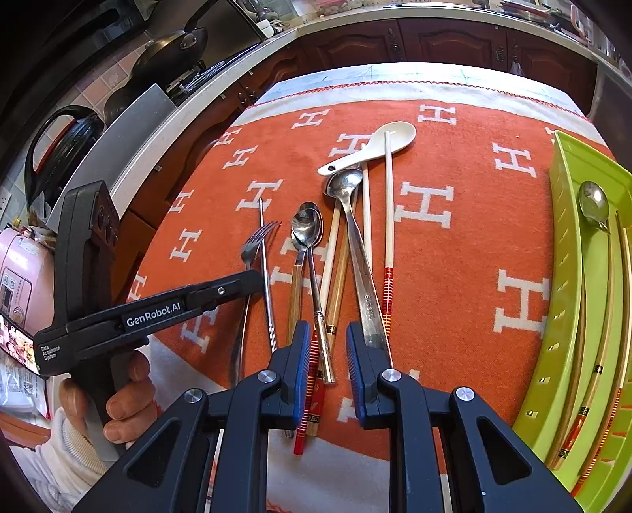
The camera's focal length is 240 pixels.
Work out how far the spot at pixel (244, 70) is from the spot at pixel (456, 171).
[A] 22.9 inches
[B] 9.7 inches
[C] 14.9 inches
[A]
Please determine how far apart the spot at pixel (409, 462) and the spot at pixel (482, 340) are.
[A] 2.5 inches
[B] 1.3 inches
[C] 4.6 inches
[C]
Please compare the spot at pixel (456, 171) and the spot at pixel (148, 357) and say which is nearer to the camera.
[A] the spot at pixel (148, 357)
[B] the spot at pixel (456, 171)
[B]
